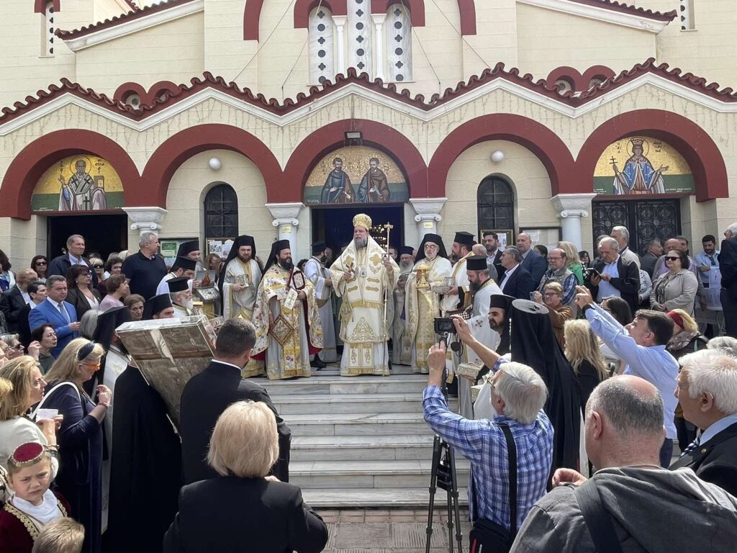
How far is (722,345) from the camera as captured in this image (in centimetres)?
372

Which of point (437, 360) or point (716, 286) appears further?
point (716, 286)

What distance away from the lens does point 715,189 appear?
10984 millimetres

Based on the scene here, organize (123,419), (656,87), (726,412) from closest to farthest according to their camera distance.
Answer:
(726,412), (123,419), (656,87)

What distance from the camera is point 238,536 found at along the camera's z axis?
7.47 feet

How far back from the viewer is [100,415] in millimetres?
3727

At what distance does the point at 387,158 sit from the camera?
1157cm

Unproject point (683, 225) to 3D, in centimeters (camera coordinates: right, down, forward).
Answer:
(594, -97, 1151)

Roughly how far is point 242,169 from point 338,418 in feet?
20.1

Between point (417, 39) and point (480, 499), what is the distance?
1350cm

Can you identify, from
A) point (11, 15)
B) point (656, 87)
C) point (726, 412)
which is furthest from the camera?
point (11, 15)

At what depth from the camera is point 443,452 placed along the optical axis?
6961mm

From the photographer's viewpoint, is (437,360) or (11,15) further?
(11,15)

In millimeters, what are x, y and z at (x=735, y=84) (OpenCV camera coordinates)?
(9487, -4963, 15773)

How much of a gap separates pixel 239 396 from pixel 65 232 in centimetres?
1161

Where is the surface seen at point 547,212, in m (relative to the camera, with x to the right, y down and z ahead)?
(3.36, -1.20, 11.45)

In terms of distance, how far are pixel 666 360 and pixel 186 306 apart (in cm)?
464

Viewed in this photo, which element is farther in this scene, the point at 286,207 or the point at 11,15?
the point at 11,15

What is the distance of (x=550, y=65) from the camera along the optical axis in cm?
1512

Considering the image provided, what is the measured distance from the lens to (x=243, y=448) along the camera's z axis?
2.37m

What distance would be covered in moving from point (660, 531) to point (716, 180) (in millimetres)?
11211

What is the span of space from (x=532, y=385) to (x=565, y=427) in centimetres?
125

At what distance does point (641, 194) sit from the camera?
1137cm
